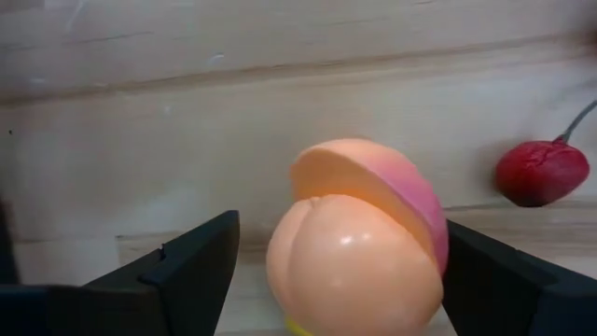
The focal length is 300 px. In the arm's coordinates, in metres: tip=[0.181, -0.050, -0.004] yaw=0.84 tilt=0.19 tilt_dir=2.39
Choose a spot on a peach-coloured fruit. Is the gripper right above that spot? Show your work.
Peach-coloured fruit: at (354, 252)
Spot straight below the gripper: (329, 223)
Offset right in the picture ~ 0.003 m
Offset up in the picture ~ 0.004 m
Picture right, in the arm's axes = (cos(yaw), sin(yaw)) = (cos(0.84), sin(0.84)) = (0.667, 0.745)
Picture up, in the arm's axes = (-sin(yaw), cos(yaw)) = (-0.745, 0.667)
Move = offset right * picture right + offset up * picture up = 0.003 * (0.667, 0.745) + 0.004 * (-0.745, 0.667) = (-0.001, 0.005) m
New position = tip + move = (0.181, -0.050) + (-0.001, 0.005) = (0.180, -0.045) m
Length of the move = sqrt((-0.001)**2 + 0.005**2) = 0.005 m
Lined up (within 0.02 m)? 0.005 < 0.02, so yes
